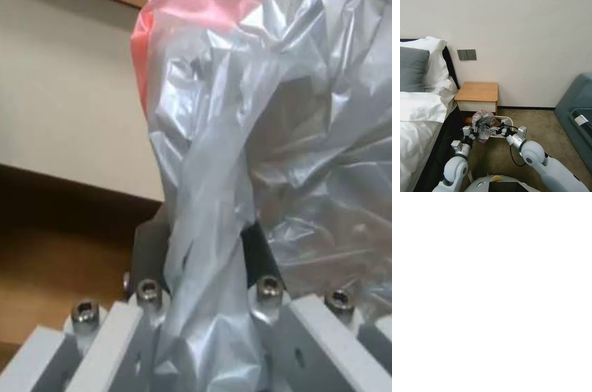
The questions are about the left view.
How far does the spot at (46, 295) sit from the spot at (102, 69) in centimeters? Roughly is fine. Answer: A straight line from the spot at (102, 69) to the spot at (46, 295) would be 32 centimetres long.
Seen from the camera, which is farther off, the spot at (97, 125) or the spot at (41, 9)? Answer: Of the spot at (97, 125) and the spot at (41, 9), the one with the larger depth is the spot at (97, 125).
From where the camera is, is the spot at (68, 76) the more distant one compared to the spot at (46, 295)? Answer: Nope
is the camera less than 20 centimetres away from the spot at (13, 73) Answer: Nope
